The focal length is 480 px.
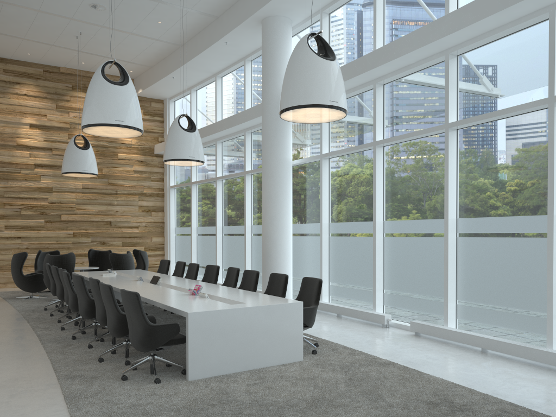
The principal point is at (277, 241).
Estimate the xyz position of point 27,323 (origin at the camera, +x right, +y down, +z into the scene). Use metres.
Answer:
(-4.39, 1.44, 8.46)

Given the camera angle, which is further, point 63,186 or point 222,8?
point 63,186

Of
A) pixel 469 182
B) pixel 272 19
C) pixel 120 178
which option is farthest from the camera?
pixel 120 178

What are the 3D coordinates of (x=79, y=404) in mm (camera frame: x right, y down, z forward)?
(-1813, 1488, 4398)

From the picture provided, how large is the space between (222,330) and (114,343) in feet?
7.36

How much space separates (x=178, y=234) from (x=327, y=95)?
11176 mm

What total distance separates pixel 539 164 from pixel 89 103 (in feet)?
19.9

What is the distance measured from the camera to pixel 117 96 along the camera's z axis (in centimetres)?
682

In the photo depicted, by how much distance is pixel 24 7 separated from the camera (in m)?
10.9

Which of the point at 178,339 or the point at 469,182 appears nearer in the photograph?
the point at 178,339

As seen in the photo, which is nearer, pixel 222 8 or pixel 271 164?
pixel 271 164

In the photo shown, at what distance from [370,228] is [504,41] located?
12.0ft

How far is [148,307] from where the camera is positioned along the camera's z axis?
10309mm

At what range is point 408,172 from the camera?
8.03m

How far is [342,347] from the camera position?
6.62 metres

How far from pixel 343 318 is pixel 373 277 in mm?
995

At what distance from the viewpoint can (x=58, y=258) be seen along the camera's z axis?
35.8 ft

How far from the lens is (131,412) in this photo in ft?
13.8

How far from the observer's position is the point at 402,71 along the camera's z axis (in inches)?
311

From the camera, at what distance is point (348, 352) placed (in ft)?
20.9

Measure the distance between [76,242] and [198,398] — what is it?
39.3ft

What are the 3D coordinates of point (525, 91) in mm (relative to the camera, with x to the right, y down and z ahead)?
(3183, -1935, 6197)

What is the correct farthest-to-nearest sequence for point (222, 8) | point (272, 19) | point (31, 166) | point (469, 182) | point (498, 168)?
point (31, 166)
point (222, 8)
point (272, 19)
point (469, 182)
point (498, 168)
